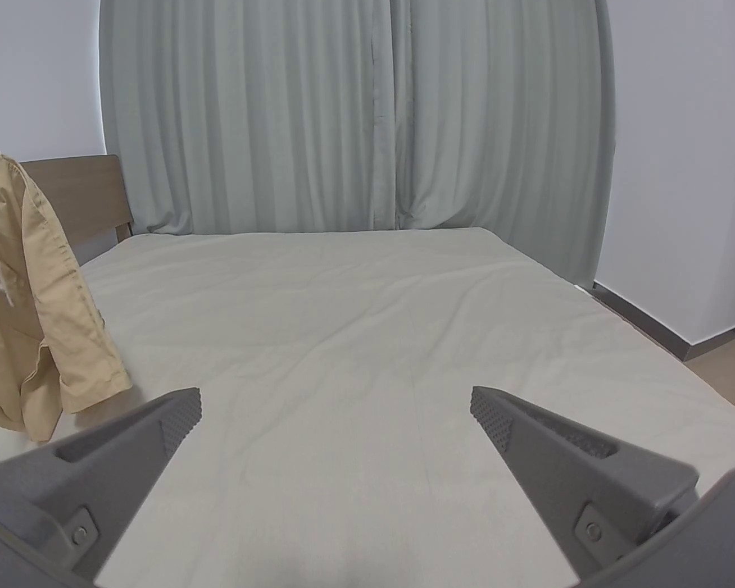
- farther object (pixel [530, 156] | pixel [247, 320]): pixel [530, 156]
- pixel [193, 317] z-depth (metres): 0.66
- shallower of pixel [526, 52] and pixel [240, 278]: pixel [240, 278]
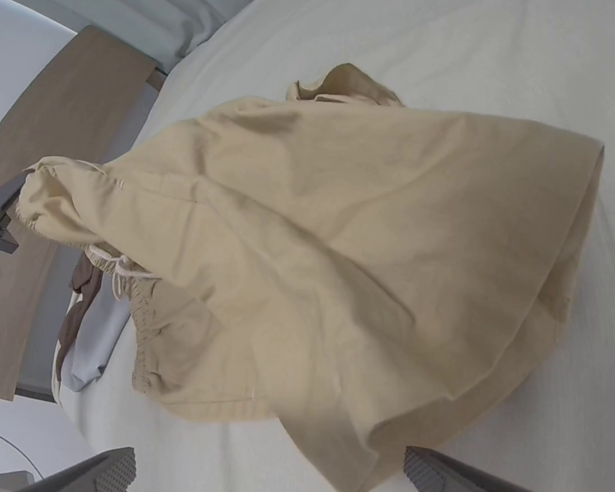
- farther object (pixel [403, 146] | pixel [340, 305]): pixel [403, 146]
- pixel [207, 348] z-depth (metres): 0.22
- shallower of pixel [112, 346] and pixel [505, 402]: pixel [505, 402]
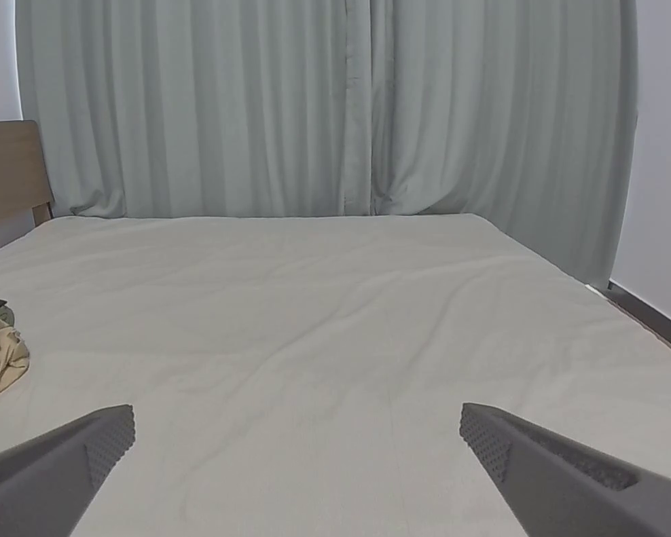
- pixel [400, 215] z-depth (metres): 1.46
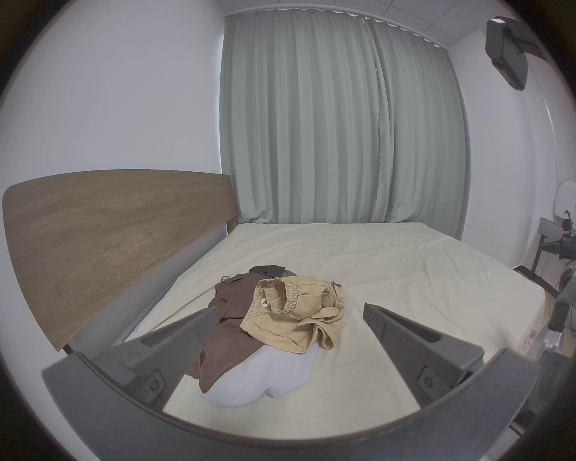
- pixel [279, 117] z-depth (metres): 1.18
